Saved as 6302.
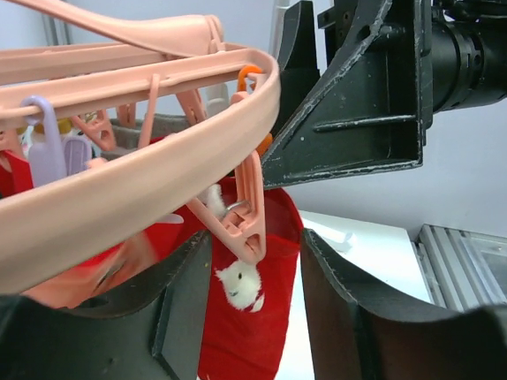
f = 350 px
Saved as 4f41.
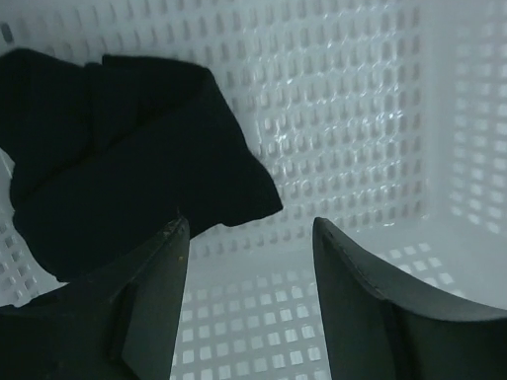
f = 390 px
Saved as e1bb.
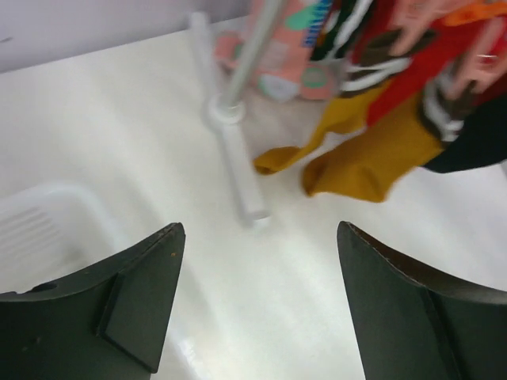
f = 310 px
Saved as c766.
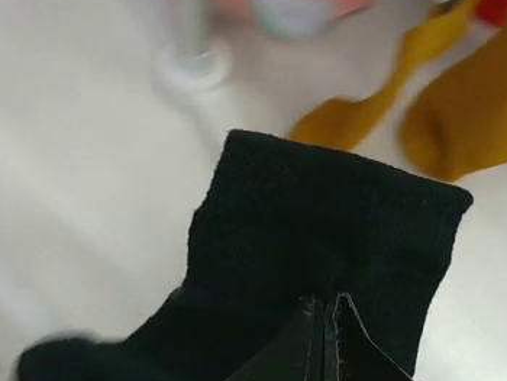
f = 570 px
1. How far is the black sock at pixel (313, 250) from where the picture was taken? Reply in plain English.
The camera is 14.4 centimetres from the black sock at pixel (313, 250).
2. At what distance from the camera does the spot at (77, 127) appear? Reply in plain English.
Somewhere near 46.9 centimetres.
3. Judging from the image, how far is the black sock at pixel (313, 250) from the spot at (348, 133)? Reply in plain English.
Just about 28.1 centimetres.
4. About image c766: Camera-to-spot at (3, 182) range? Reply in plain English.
It's 44.6 centimetres away.
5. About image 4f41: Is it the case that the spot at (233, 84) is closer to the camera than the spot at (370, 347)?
no
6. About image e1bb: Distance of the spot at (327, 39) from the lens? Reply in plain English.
The spot at (327, 39) sits about 42.9 centimetres away.
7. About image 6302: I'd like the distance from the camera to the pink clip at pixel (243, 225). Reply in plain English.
The camera is 14.8 centimetres from the pink clip at pixel (243, 225).
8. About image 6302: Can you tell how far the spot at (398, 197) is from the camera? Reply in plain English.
68.6 centimetres or so.
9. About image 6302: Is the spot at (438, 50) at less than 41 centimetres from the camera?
yes
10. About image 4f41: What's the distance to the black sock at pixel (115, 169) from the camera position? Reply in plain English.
Looks like 23.2 centimetres.
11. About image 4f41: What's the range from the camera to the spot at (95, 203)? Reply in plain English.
Its depth is about 23.8 centimetres.
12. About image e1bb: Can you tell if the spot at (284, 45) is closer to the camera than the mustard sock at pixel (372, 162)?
no
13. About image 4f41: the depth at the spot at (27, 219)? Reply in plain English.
About 23.7 centimetres from the camera.
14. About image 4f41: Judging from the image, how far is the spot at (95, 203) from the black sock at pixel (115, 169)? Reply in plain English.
They're about 2.6 centimetres apart.
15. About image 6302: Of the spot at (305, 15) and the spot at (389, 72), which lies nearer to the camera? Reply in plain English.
It looks like the spot at (389, 72) is nearer.
